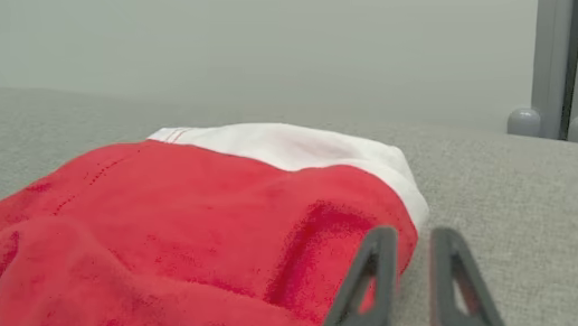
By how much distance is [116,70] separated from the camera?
927 mm

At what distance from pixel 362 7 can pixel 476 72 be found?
0.15 metres

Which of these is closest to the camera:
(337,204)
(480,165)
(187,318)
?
(187,318)

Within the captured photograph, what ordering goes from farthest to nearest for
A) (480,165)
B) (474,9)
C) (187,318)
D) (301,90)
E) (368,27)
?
1. (301,90)
2. (368,27)
3. (474,9)
4. (480,165)
5. (187,318)

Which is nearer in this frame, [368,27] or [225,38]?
[368,27]

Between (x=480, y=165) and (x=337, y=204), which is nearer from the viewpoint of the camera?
(x=337, y=204)

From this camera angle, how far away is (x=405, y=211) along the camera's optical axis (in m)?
0.19

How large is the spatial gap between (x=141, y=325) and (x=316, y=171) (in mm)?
76

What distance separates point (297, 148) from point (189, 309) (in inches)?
3.50

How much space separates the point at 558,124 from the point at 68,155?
0.48m

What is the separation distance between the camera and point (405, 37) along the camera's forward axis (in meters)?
0.63

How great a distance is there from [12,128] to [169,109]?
0.11 metres

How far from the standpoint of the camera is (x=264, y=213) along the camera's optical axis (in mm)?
190

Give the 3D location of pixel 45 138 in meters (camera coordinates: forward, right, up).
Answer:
(0.435, -0.168, 0.016)

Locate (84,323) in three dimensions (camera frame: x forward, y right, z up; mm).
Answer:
(163, -56, -45)

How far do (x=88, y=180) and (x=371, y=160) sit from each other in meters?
0.12

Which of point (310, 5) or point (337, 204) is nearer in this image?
point (337, 204)

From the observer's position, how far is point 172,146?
0.26 meters

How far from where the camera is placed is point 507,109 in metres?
0.60

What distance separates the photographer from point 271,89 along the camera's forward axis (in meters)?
0.78

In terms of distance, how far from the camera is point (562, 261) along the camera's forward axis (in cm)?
21.2

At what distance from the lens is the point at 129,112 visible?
0.47 m

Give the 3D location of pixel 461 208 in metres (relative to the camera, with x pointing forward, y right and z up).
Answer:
(0.259, 0.084, -0.022)
